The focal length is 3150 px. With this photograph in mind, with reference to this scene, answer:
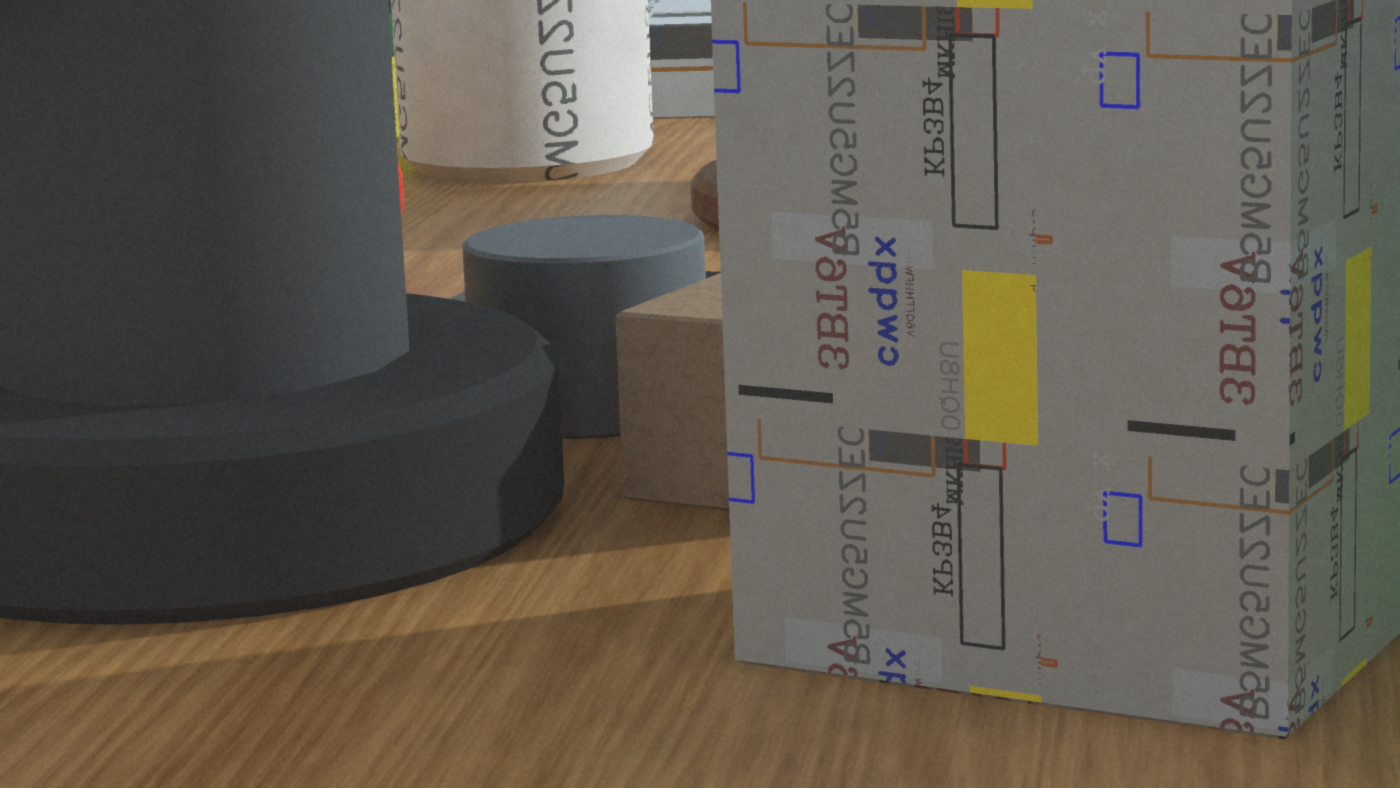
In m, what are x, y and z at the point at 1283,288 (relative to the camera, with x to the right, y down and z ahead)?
(0.088, -0.016, 0.476)

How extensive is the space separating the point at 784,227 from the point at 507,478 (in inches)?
4.34

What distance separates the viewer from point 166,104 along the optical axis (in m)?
0.580

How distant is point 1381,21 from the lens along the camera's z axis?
0.504 metres

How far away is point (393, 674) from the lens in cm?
54.2

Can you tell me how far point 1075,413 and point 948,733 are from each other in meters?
0.055

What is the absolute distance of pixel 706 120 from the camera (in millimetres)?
1165

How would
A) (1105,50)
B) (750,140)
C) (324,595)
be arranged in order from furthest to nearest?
1. (324,595)
2. (750,140)
3. (1105,50)

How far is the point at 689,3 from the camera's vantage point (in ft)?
4.036

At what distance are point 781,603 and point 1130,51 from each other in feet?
0.377

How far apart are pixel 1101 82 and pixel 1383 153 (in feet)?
0.186

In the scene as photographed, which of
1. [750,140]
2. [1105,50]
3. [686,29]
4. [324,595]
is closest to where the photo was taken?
[1105,50]

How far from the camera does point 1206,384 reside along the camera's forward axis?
486 mm

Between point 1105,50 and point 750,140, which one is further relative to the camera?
point 750,140

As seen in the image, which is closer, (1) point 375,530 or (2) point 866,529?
(2) point 866,529

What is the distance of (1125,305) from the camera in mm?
490

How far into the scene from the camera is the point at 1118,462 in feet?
1.627

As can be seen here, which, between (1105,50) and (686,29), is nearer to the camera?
(1105,50)

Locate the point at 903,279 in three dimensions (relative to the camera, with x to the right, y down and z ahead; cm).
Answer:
(3.3, -1.8, 50.8)

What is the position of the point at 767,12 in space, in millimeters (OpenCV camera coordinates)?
(11, -62, 509)

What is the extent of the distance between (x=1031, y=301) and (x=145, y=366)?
0.183 metres

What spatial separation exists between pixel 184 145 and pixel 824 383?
139mm

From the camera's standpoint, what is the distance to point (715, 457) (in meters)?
0.634
